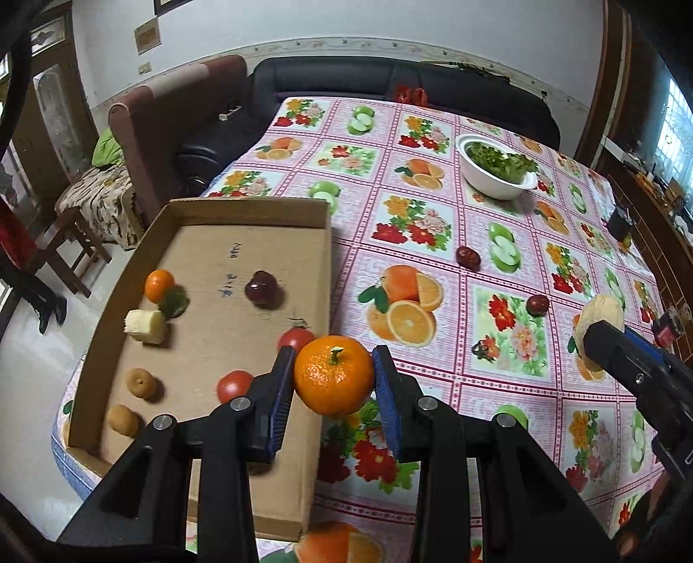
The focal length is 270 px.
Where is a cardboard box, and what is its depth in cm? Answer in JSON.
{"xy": [205, 239], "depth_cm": 29.0}
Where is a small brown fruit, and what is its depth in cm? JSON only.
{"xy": [467, 257], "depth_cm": 26.5}
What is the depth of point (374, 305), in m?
0.247
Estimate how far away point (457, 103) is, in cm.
107.3
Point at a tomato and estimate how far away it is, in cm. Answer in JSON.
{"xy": [234, 383], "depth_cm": 16.4}
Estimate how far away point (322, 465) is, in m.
0.161
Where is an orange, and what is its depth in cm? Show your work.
Position in the image: (333, 368)
Edge pixels: (293, 375), (374, 375)
Size in pixels = 374 − 293 = 81 px
True size ≈ 3.3 cm
Depth = focal length × true size ÷ size in pixels = 270 × 3.3 ÷ 81 = 11.0 cm
